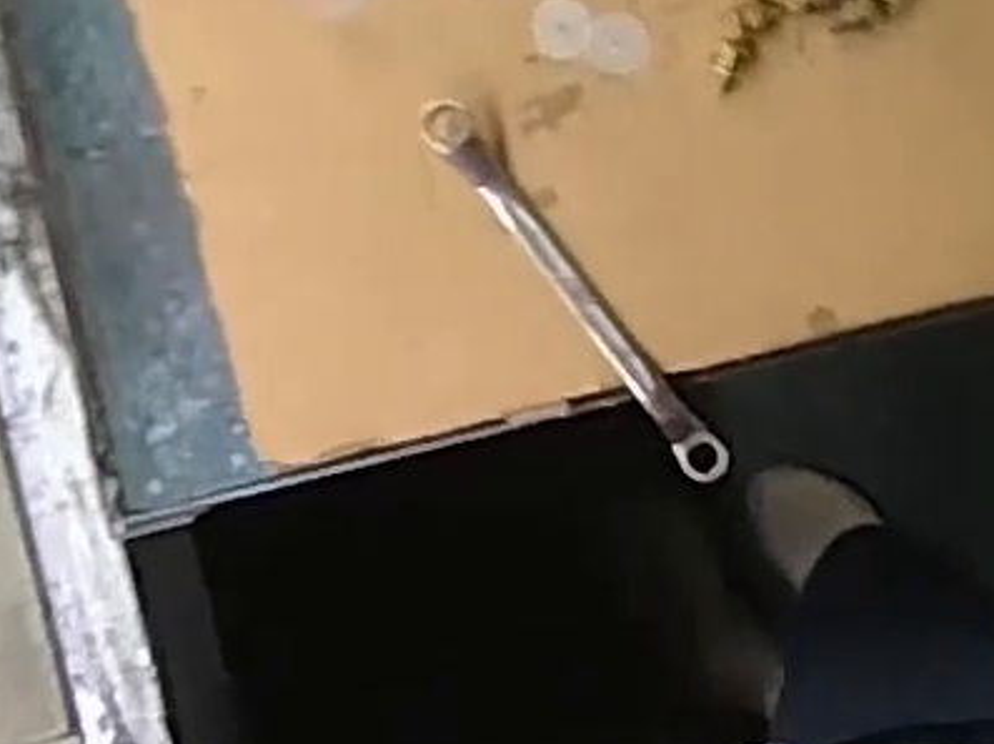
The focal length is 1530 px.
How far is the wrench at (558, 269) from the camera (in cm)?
62.2
